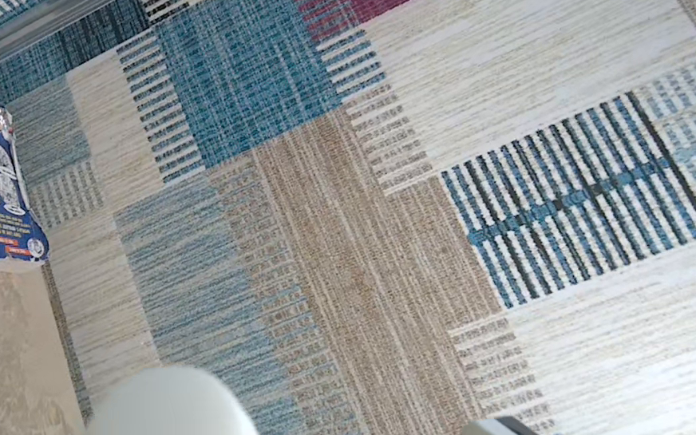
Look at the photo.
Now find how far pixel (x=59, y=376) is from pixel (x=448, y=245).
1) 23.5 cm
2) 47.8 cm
2
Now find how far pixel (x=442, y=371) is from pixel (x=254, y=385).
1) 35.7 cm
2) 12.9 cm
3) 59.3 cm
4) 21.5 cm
4
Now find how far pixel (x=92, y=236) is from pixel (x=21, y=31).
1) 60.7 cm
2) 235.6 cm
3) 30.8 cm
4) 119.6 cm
3
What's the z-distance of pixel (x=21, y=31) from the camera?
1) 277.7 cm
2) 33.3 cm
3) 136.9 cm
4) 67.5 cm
4
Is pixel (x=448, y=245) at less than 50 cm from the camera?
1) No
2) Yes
1
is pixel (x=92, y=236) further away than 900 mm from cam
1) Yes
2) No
2
